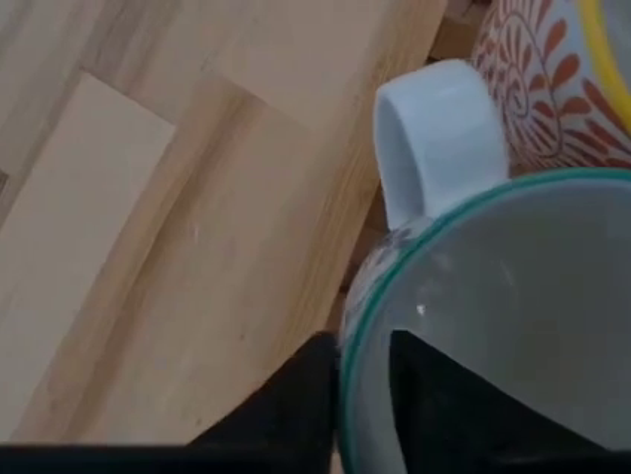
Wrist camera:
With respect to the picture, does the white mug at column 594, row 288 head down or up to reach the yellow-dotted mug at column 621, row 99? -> Up
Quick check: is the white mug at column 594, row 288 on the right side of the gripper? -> Yes
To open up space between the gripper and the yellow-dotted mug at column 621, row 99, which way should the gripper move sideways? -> Left
